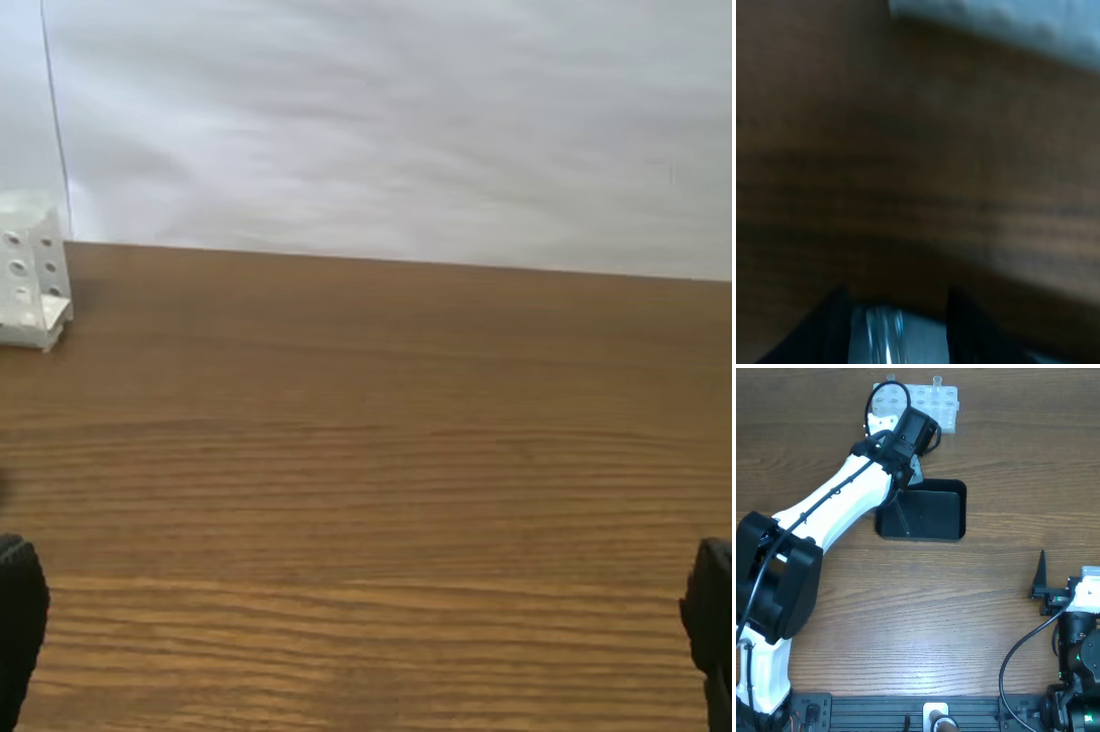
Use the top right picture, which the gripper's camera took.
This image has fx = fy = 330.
1. What distance lies between the rack located at (1085,36) and the tips of the gripper? [cm] Round it. Digits only.
15
